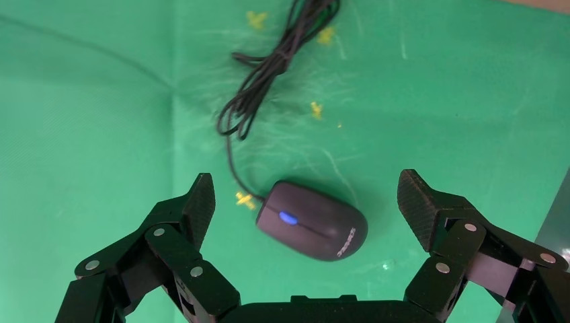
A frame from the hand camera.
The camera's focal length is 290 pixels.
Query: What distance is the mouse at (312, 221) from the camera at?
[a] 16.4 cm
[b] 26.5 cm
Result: [b]
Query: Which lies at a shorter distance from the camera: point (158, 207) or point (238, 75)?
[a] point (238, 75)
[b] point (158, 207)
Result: [b]
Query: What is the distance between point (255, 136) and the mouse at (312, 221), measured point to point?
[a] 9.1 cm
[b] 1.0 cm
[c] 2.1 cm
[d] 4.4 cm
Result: [a]
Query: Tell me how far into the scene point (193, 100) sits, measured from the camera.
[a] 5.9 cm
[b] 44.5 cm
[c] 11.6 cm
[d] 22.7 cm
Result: [d]
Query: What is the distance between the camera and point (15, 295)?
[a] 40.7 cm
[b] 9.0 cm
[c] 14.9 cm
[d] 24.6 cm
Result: [d]
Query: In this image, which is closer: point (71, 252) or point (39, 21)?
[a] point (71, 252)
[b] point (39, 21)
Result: [b]
